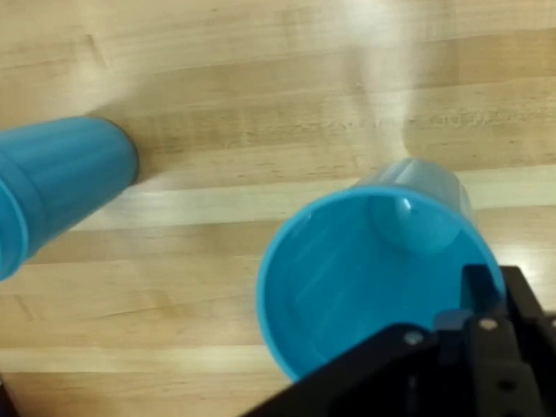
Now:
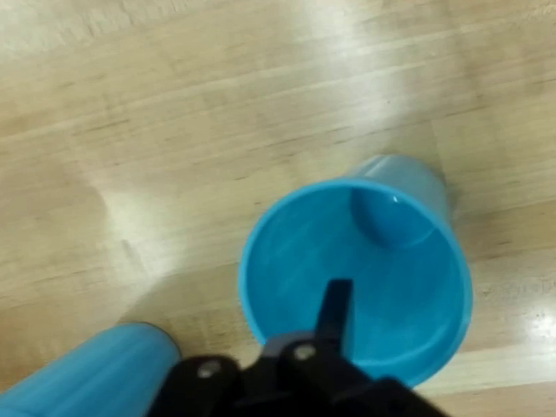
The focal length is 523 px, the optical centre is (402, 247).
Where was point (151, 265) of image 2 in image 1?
[113, 62]
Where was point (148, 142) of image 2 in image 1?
out of view
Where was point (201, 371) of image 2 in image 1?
on the gripper
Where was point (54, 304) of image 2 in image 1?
[21, 93]
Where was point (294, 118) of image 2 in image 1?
out of view
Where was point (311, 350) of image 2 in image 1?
on the gripper
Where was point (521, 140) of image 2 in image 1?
out of view
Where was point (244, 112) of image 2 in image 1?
out of view
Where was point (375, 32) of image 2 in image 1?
out of view
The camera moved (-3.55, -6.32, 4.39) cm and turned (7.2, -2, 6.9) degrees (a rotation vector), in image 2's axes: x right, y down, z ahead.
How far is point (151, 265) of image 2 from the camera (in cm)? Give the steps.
In image 1: (113, 62)
Lens distortion: small
Without the rotation = (113, 62) rotated by (-7.2, 2, -6.9) degrees = (130, 168)
Parallax in y = 168 − 265 = -97 px
Pixels from centre = 168 − 247 = -79 px
Depth = (focal length × move down − pixels from centre × move ahead) ÷ parallax = (523 × (-6.32) − (-79) × 4.39) ÷ (-97) = (-3305.36 − (-346.81)) ÷ (-97) = -2958.55 ÷ (-97) = 30.5 cm
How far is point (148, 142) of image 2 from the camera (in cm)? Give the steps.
In image 1: out of view, so can't triangulate
Depth ≈ 28.4 cm
